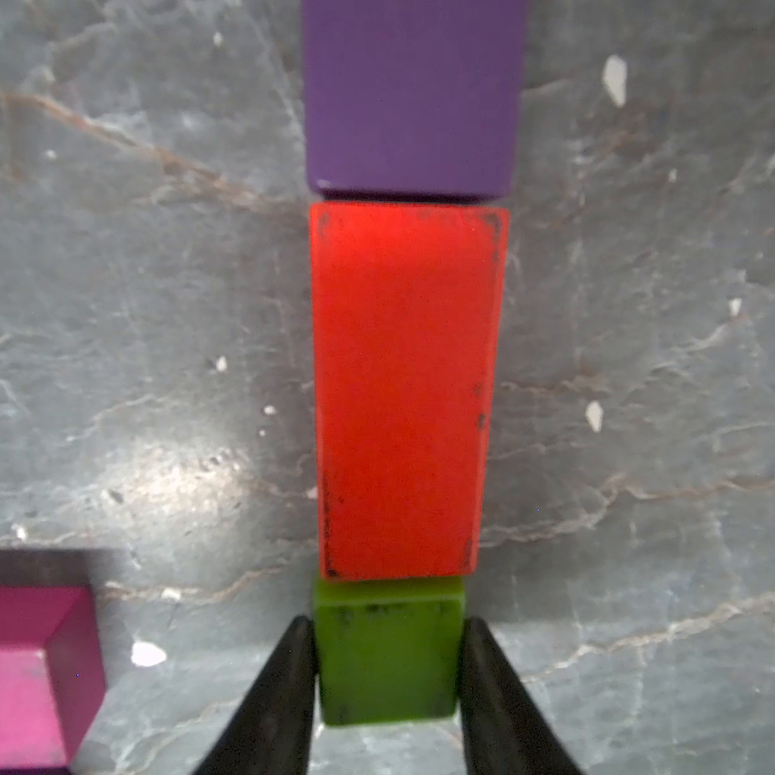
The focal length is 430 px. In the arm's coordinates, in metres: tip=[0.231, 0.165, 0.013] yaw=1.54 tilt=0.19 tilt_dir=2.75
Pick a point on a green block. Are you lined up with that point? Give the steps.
Green block: at (388, 628)
Spot straight below the gripper: (396, 636)
Error right in the picture ≈ -0.002 m
Error up in the picture ≈ 0.012 m
Picture right, in the arm's axes = (cos(yaw), sin(yaw)) = (cos(1.54), sin(1.54)) = (0.031, 1.000)
Picture up, in the arm's axes = (-sin(yaw), cos(yaw)) = (-1.000, 0.031)
Move = error right × picture right + error up × picture up = -0.002 × (0.031, 1.000) + 0.012 × (-1.000, 0.031) = (-0.012, -0.002) m
Target = tip + move = (0.231, 0.165) + (-0.012, -0.002) = (0.219, 0.163) m
Length of the move = √((-0.012)² + (-0.002)²) = 0.012 m
Lined up (within 0.02 m)? 0.012 < 0.02, so yes
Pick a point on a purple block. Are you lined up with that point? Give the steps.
Purple block: at (414, 68)
Spot straight below the gripper: (396, 636)
Error right in the picture ≈ 0.001 m
Error up in the picture ≈ 0.097 m
Picture right, in the arm's axes = (cos(yaw), sin(yaw)) = (cos(1.54), sin(1.54)) = (0.031, 1.000)
Picture up, in the arm's axes = (-sin(yaw), cos(yaw)) = (-1.000, 0.031)
Move = error right × picture right + error up × picture up = 0.001 × (0.031, 1.000) + 0.097 × (-1.000, 0.031) = (-0.097, 0.004) m
Target = tip + move = (0.231, 0.165) + (-0.097, 0.004) = (0.134, 0.169) m
Length of the move = √((-0.097)² + 0.004²) = 0.097 m
Lined up (within 0.02 m)? 0.097 ≥ 0.02, so no
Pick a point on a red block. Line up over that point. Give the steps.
Red block: at (410, 265)
Spot straight below the gripper: (396, 636)
Error right in the picture ≈ 0.001 m
Error up in the picture ≈ 0.073 m
Picture right, in the arm's axes = (cos(yaw), sin(yaw)) = (cos(1.54), sin(1.54)) = (0.031, 1.000)
Picture up, in the arm's axes = (-sin(yaw), cos(yaw)) = (-1.000, 0.031)
Move = error right × picture right + error up × picture up = 0.001 × (0.031, 1.000) + 0.073 × (-1.000, 0.031) = (-0.073, 0.003) m
Target = tip + move = (0.231, 0.165) + (-0.073, 0.003) = (0.158, 0.168) m
Length of the move = √((-0.073)² + 0.003²) = 0.073 m
Lined up already (within 0.02 m)? 0.073 ≥ 0.02, so no
